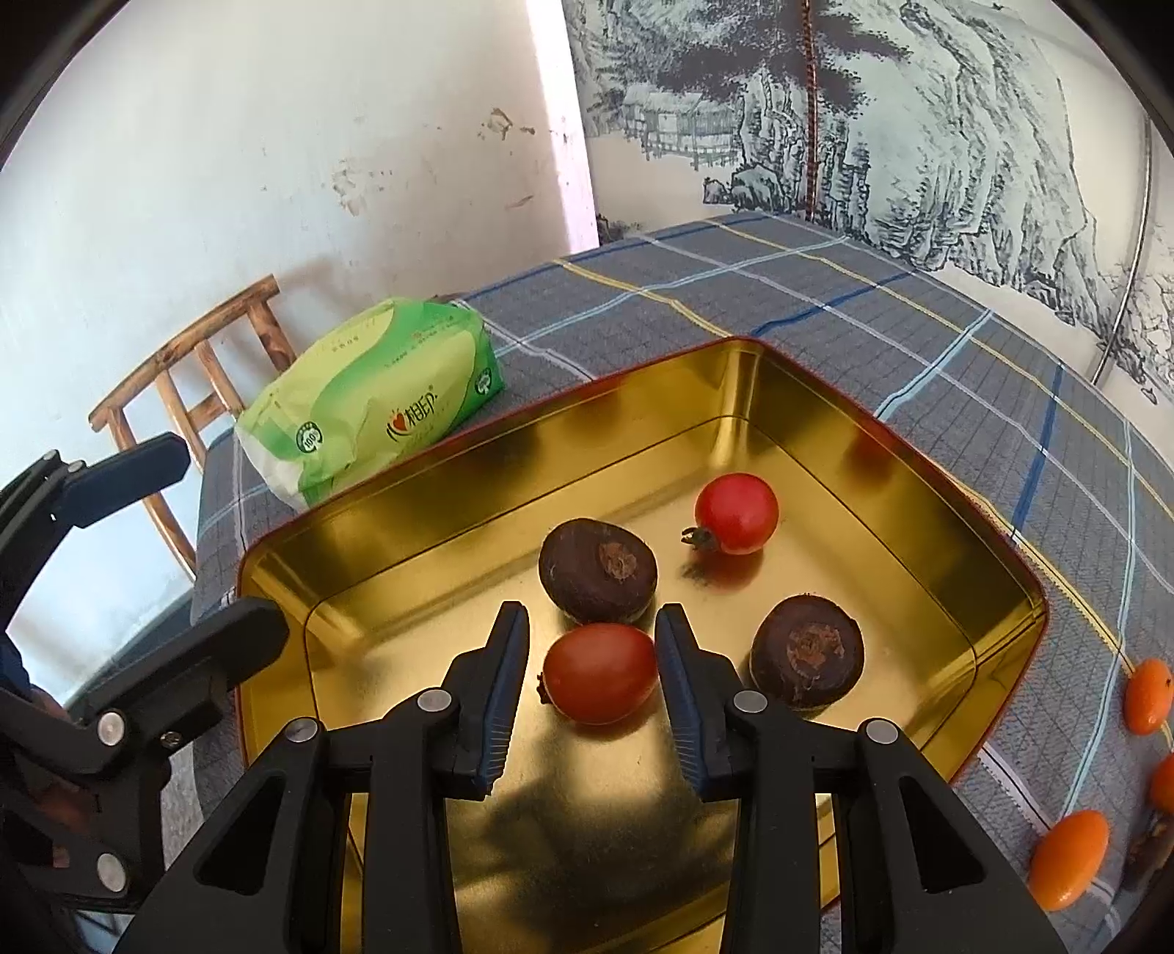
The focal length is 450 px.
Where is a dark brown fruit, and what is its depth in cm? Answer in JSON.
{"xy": [596, 571], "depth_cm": 14.2}
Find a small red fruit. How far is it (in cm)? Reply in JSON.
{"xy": [735, 511], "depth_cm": 15.5}
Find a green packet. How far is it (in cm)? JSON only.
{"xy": [401, 372], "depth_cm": 20.1}
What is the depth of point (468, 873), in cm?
10.3
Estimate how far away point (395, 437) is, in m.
0.201
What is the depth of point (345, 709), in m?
0.144
